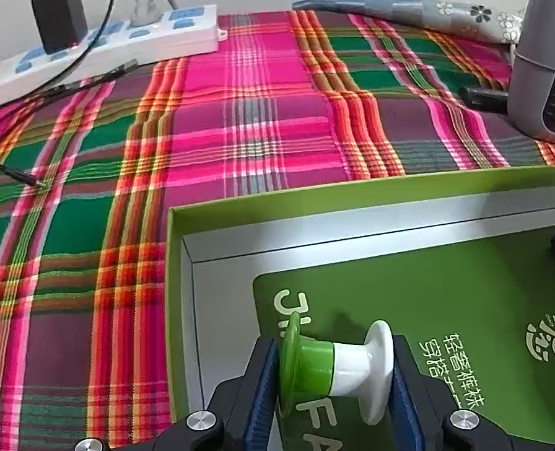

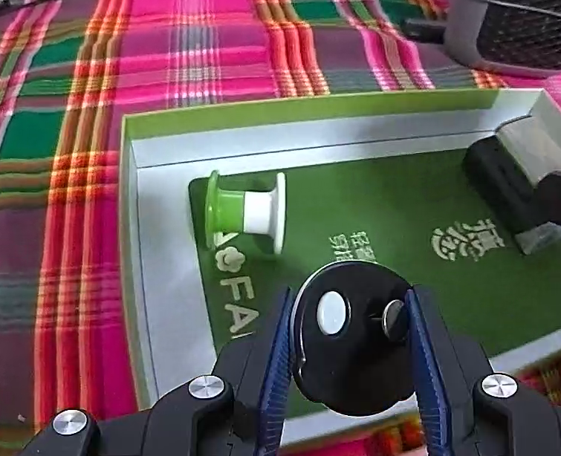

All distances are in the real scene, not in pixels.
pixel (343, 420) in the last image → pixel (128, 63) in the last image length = 0.234 m.
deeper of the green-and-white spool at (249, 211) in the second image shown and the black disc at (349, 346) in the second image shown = The green-and-white spool.
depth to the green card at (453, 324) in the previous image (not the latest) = 0.137 m.
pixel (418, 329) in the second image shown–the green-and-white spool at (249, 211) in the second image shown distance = 0.100 m.
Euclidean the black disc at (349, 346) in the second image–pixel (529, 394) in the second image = 0.046 m.
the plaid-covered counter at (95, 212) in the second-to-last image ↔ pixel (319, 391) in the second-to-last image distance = 0.148 m.
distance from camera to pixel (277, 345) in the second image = 0.095 m.
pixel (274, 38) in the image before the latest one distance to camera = 0.325 m.
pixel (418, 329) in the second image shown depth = 0.095 m.
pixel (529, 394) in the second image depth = 0.069 m.
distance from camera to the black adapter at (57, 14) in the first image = 0.264 m.
